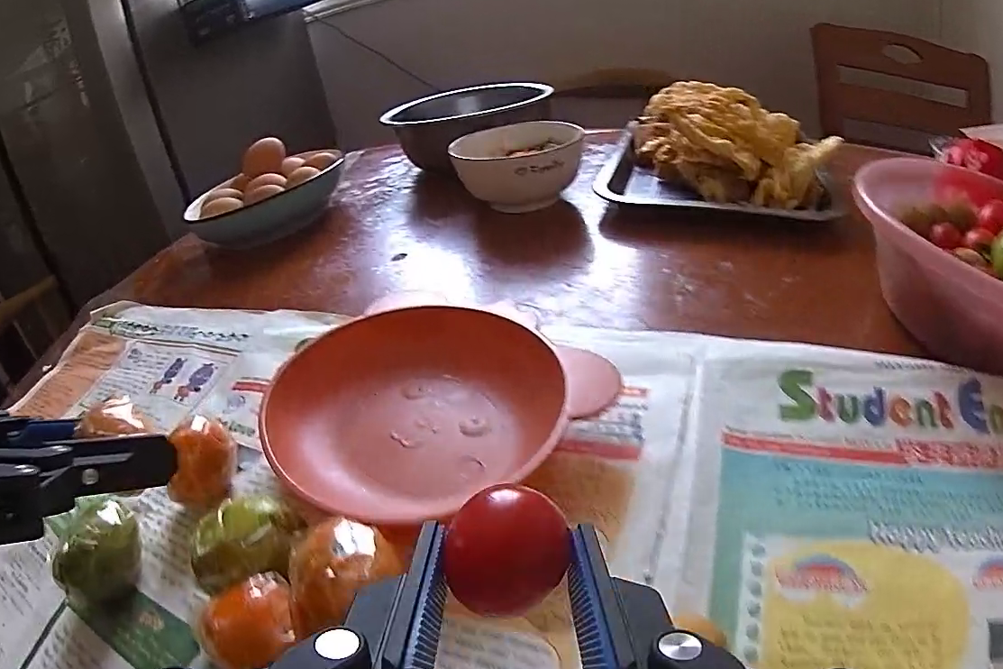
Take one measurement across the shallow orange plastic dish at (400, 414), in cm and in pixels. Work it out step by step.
Actual span: about 14.1 cm
Edges: (262, 444), (566, 385)
Span in pixels = sqrt((566 - 262)^2 + (444 - 385)^2) = 310 px
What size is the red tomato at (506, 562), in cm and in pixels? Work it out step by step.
Actual span: about 2.8 cm
Edges: (506, 485), (506, 615)
Span in pixels = 615 - 485 = 130 px
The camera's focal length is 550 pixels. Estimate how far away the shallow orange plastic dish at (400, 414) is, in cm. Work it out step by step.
Depth = focal length * actual span / span in pixels = 550 * 14.1 / 310 = 25.0 cm
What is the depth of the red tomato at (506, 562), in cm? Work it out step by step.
Depth = focal length * actual span / span in pixels = 550 * 2.8 / 130 = 11.8 cm
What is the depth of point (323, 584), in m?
0.17
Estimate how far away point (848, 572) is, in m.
0.17
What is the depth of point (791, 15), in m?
0.88
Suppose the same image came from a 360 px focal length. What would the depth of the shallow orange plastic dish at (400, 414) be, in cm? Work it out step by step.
Depth = focal length * actual span / span in pixels = 360 * 14.1 / 310 = 16.4 cm
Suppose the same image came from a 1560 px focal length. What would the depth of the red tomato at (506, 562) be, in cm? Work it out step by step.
Depth = focal length * actual span / span in pixels = 1560 * 2.8 / 130 = 33.6 cm
